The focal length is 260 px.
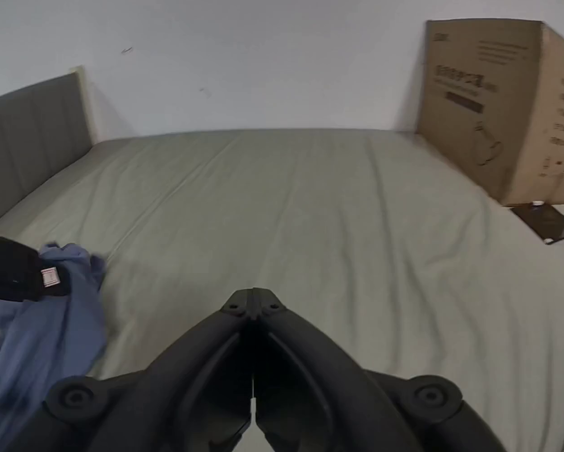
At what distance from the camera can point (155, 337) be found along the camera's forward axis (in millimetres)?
298

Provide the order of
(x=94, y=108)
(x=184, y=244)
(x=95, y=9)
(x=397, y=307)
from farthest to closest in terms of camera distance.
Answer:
(x=94, y=108), (x=95, y=9), (x=184, y=244), (x=397, y=307)

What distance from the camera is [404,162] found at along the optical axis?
29.01 inches

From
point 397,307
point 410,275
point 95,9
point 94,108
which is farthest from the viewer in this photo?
point 94,108

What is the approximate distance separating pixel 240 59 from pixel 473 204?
3.004ft

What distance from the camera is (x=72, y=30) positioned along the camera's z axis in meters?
0.632

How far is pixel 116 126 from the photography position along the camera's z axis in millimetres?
946

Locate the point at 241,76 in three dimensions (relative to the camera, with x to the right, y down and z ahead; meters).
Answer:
(-0.149, -0.574, 0.864)

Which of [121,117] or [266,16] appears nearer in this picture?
[266,16]

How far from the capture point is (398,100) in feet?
3.078

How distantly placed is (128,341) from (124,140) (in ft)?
3.196

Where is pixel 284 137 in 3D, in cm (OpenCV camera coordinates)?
(1.5, -32.2, 89.8)

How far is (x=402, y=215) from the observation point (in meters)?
0.516

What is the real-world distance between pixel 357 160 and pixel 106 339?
740mm

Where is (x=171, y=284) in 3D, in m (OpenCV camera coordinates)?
(-0.168, 0.096, 0.370)

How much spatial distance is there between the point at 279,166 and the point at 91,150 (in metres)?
0.859

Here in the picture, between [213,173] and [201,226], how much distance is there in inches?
9.06

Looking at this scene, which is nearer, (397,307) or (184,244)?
(397,307)

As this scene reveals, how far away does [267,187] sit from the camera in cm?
60.7

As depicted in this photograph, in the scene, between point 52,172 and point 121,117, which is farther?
point 121,117

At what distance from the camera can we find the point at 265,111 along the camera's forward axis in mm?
957

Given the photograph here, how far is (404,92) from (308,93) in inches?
16.67

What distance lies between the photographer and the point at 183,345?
0.071 meters
